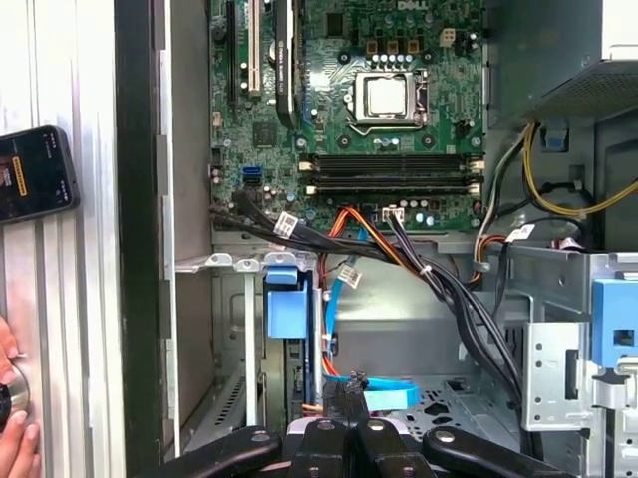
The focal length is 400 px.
What's nearer the camera in this picture, the phone near (34, 174) or the surface at (600, 86)? -> The surface at (600, 86), by the look of it.
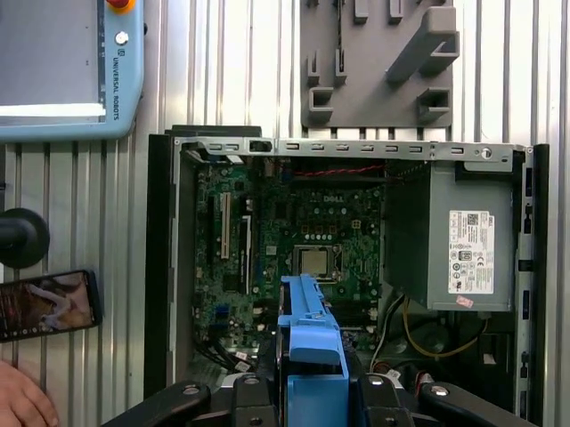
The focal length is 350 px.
What's nearer the camera in this picture, the grey power supply near (414, 236) or the surface at (44, 370)? -> The grey power supply near (414, 236), by the look of it.
